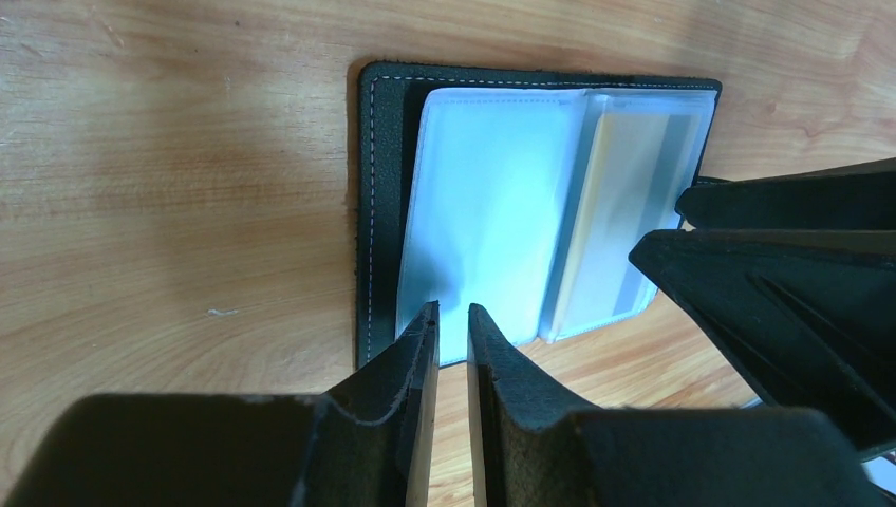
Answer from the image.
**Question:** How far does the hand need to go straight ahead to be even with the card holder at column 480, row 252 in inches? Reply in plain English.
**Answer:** Roughly 0.6 inches ahead of the tips.

